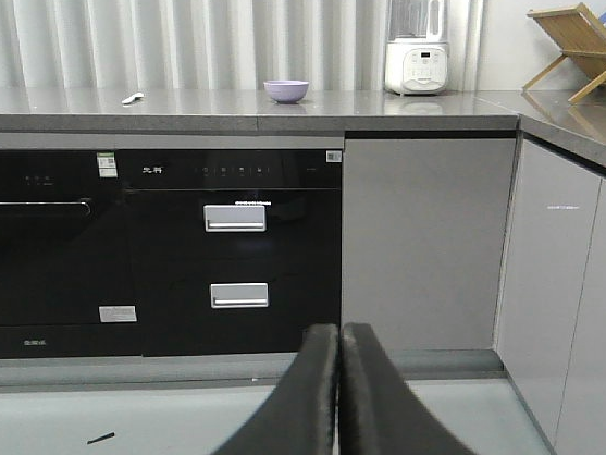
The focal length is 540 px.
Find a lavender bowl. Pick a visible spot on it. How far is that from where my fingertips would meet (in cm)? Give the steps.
Where the fingertips would meet: at (342, 363), depth ≈ 12.0 cm
Lavender bowl: at (284, 93), depth ≈ 155.5 cm
Forward = object depth - fingertip depth = 155.5 - 12.0 = 143.5 cm
Right of the fingertips ≈ -16.6 cm
Down from the fingertips ≈ -42.0 cm
Total distance = √(forward² + right² + down²) = √(143.5² + (-16.6)² + (-42.0)²) = 150.4 cm
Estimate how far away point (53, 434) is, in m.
1.454
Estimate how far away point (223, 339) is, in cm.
161.2
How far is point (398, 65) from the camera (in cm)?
178.0
